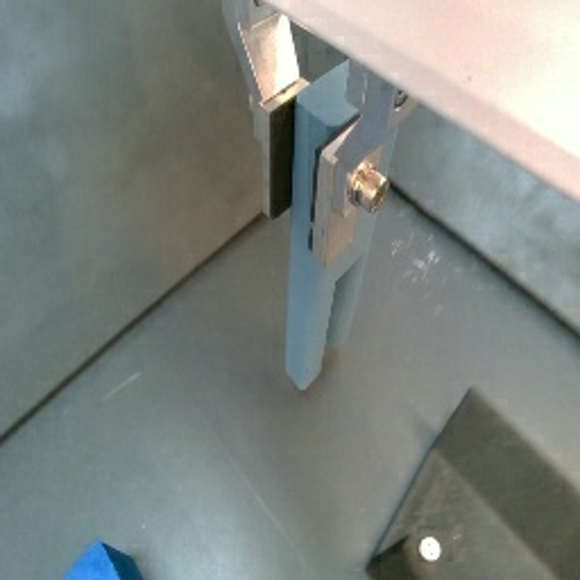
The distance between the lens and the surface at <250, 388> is 264 mm.
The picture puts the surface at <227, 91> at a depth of 309 mm.
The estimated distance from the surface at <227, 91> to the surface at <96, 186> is 126 mm.
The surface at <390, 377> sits 273 mm from the camera.
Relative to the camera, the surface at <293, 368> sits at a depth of 232 mm.
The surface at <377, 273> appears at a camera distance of 318 mm.
